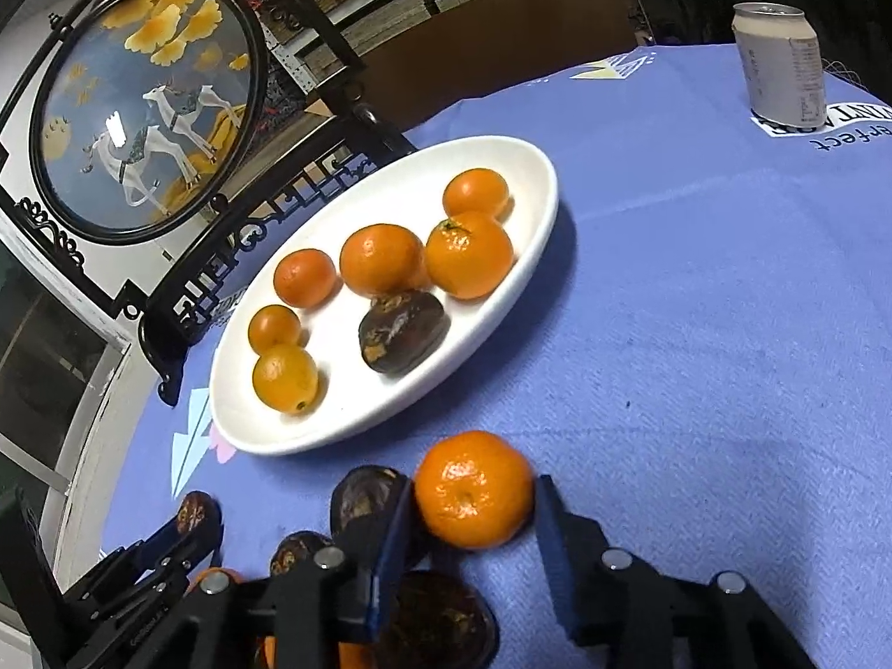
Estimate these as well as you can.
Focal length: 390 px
A grasp on the orange at (x=472, y=481) requires a jaw opening of about 3.6 centimeters.
Comparing the dark chestnut-like fruit at (x=402, y=329) with the white plate, the object at greater depth is the white plate.
The estimated depth of the orange at (x=472, y=481) from the camera is 11.2 centimeters.
